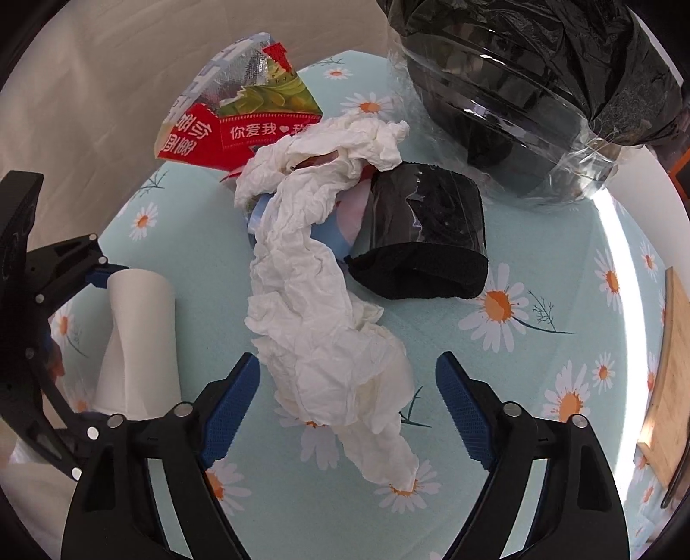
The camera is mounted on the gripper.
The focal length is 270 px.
measured distance the black bag at pixel x=518, y=95 to the long crumpled white tissue at pixel x=328, y=328 (meters): 0.152
deeper of the red snack wrapper at pixel x=242, y=125 and the black roll at pixel x=427, y=233: red snack wrapper
lens-to-pixel x=434, y=337 distance (meters): 0.153
